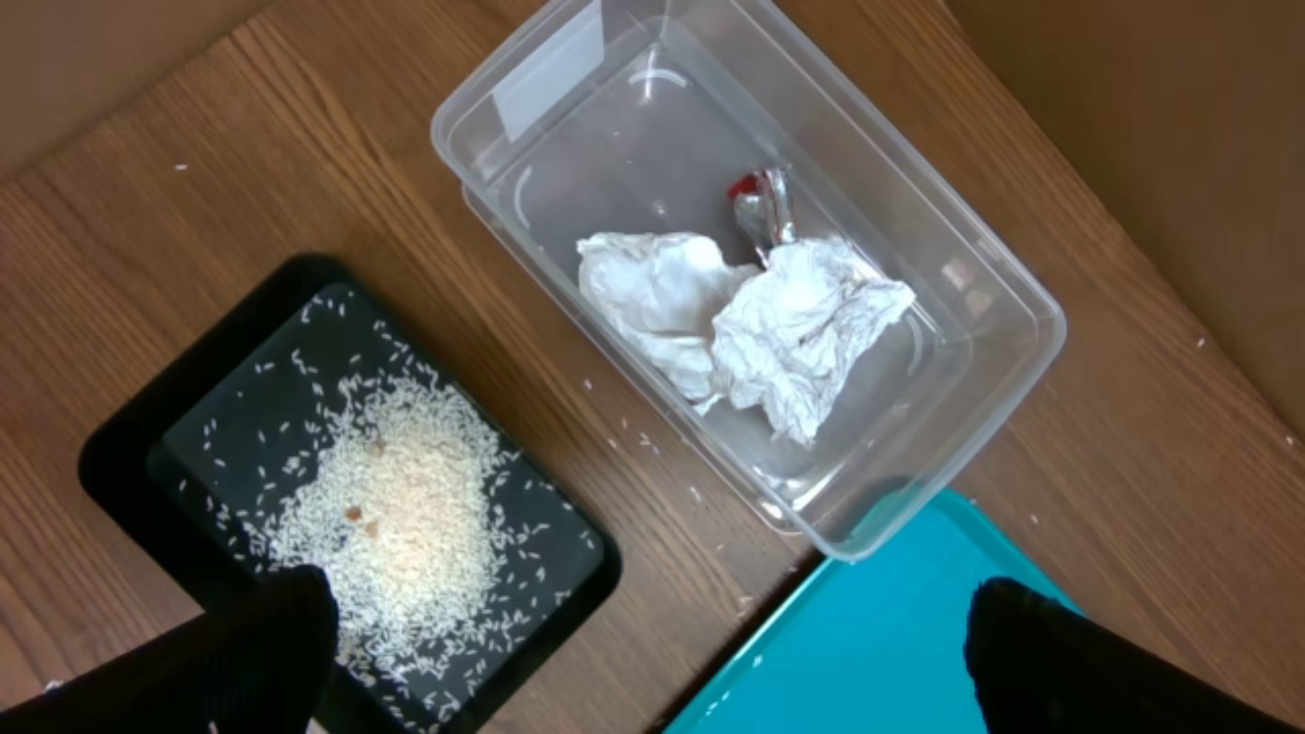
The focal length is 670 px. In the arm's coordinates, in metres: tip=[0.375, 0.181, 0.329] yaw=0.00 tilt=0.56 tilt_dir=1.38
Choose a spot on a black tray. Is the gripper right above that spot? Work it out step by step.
Black tray: at (211, 427)
Where the gripper would land: (590, 466)
Offset right in the picture ≈ -0.233 m
Offset up in the picture ≈ 0.022 m
Picture right, in the arm's axes = (cos(yaw), sin(yaw)) = (cos(0.00), sin(0.00)) = (1.000, 0.000)
Picture up, in the arm's axes = (-sin(yaw), cos(yaw)) = (0.000, 1.000)
Move = offset right × picture right + offset up × picture up = -0.233 × (1.000, 0.000) + 0.022 × (0.000, 1.000) = (-0.233, 0.022) m
New position = tip + move = (0.375, 0.181) + (-0.233, 0.022) = (0.142, 0.203) m
Length of the move = √((-0.233)² + 0.022²) = 0.234 m
Lined up (within 0.02 m)? 0.234 ≥ 0.02, so no
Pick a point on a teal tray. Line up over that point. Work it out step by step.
Teal tray: at (849, 665)
Where the gripper would land: (590, 466)
Offset right in the picture ≈ 0.170 m
Offset up in the picture ≈ -0.128 m
Picture right, in the arm's axes = (cos(yaw), sin(yaw)) = (cos(0.00), sin(0.00)) = (1.000, 0.000)
Picture up, in the arm's axes = (-sin(yaw), cos(yaw)) = (0.000, 1.000)
Move = offset right × picture right + offset up × picture up = 0.170 × (1.000, 0.000) + (-0.128) × (0.000, 1.000) = (0.170, -0.128) m
New position = tip + move = (0.375, 0.181) + (0.170, -0.128) = (0.545, 0.053) m
Length of the move = √(0.170² + (-0.128)²) = 0.213 m
Lined up before the move (within 0.02 m)? 0.213 ≥ 0.02, so no
